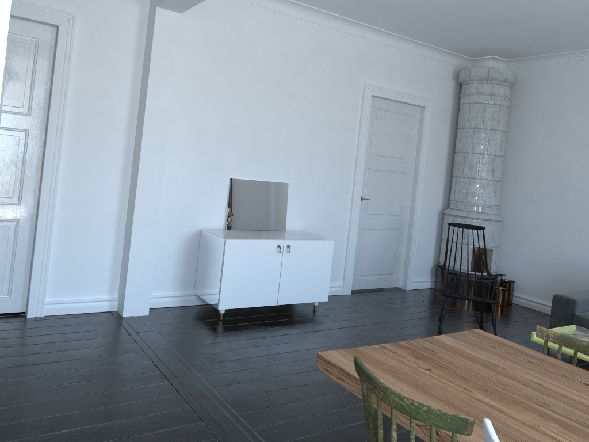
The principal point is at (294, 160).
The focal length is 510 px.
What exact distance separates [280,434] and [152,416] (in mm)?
704

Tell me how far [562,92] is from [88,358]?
577cm

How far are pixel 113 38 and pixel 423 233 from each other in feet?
14.5

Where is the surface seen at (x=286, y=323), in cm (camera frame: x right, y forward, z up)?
(-8, 459, -148)

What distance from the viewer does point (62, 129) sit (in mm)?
4113

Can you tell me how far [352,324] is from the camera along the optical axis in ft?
15.6

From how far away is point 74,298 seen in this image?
168 inches

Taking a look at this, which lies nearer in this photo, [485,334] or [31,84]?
[485,334]

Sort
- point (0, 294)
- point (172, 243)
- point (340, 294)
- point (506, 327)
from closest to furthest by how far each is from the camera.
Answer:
point (0, 294) → point (172, 243) → point (506, 327) → point (340, 294)

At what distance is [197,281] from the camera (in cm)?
481

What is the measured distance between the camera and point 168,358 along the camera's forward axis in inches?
139

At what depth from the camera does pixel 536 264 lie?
617 centimetres

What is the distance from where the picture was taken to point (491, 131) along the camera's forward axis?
6.31 metres

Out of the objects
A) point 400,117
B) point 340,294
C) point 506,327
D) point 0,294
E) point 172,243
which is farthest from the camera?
point 400,117

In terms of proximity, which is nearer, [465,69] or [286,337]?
[286,337]

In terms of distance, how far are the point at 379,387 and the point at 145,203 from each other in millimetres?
3226

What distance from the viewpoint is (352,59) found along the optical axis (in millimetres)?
5793

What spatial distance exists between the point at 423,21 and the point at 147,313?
3982mm

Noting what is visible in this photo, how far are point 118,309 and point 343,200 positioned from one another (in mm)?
2667

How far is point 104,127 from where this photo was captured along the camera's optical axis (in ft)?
14.2

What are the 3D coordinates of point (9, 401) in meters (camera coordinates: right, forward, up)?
(-1.55, 2.75, -1.31)

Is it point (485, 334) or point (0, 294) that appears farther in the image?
point (0, 294)

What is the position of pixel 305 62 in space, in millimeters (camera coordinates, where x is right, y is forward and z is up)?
(120, 5437, 1053)
